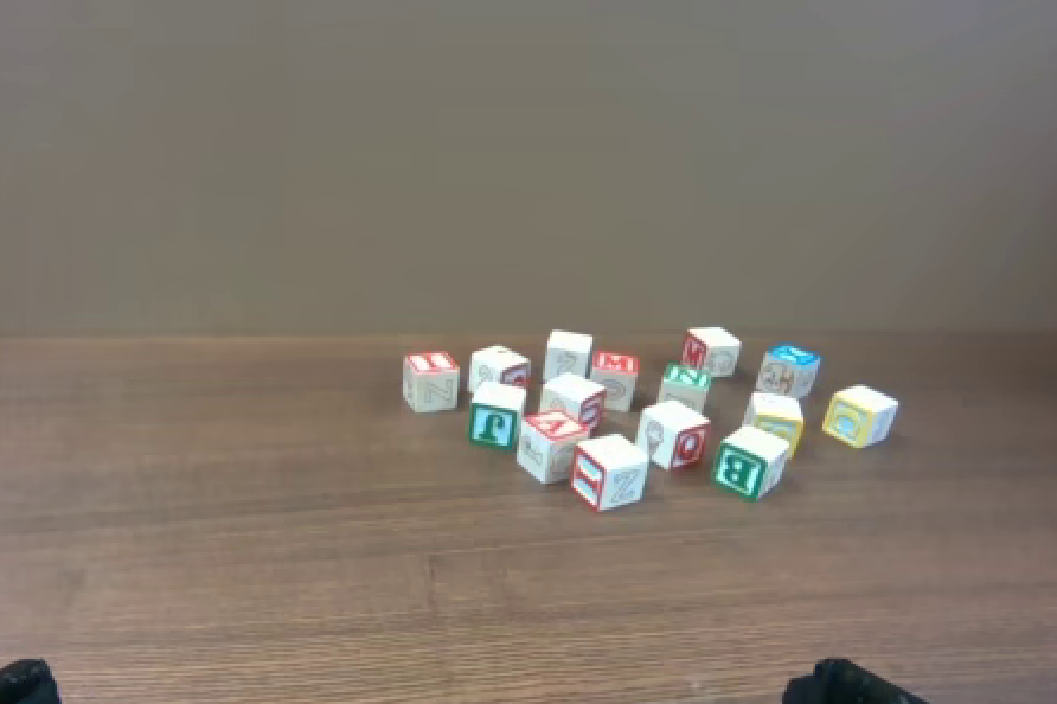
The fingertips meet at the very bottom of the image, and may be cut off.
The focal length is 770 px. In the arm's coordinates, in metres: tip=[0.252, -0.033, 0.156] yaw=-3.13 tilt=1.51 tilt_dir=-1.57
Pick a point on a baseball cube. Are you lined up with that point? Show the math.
Baseball cube: pixel (607, 458)
Where the gripper would land if lowered straight down: below the picture
Gap right in the picture ≈ 0.104 m
Gap up in the picture ≈ 0.294 m
Picture right, in the arm's axes = (cos(yaw), sin(yaw)) = (cos(-3.13), sin(-3.13)) = (-1.000, -0.012)
Picture up, in the arm's axes = (-sin(yaw), cos(yaw)) = (0.012, -1.000)
Move = gap right × picture right + gap up × picture up = 0.104 × (-1.000, -0.012) + 0.294 × (0.012, -1.000) = (-0.100, -0.295) m
Target = tip + move = (0.252, -0.033) + (-0.100, -0.295) = (0.152, -0.328) m
Distance to move = √((-0.100)² + (-0.295)²) = 0.311 m
Lined up (within 0.02 m)? 0.311 ≥ 0.02, so no
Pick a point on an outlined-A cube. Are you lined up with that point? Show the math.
Outlined-A cube: pixel (555, 430)
Where the gripper would land if lowered straight down: below the picture
Gap right in the picture ≈ 0.080 m
Gap up in the picture ≈ 0.324 m
Picture right, in the arm's axes = (cos(yaw), sin(yaw)) = (cos(-3.13), sin(-3.13)) = (-1.000, -0.012)
Picture up, in the arm's axes = (-sin(yaw), cos(yaw)) = (0.012, -1.000)
Move = gap right × picture right + gap up × picture up = 0.080 × (-1.000, -0.012) + 0.324 × (0.012, -1.000) = (-0.076, -0.325) m
Target = tip + move = (0.252, -0.033) + (-0.076, -0.325) = (0.176, -0.358) m
Distance to move = √((-0.076)² + (-0.325)²) = 0.334 m
Lined up (within 0.02 m)? 0.334 ≥ 0.02, so no
